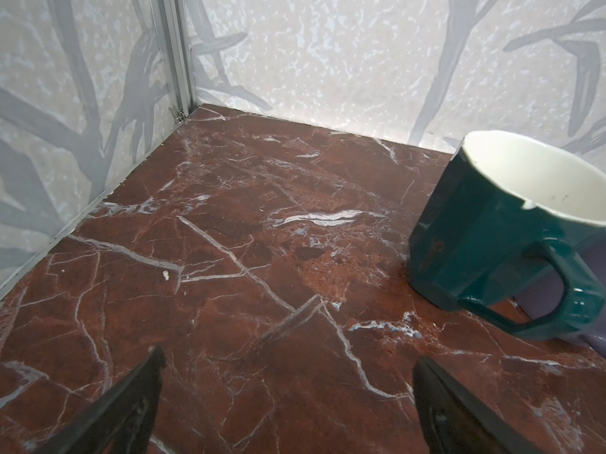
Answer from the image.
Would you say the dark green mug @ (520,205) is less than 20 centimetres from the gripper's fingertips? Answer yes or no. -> yes
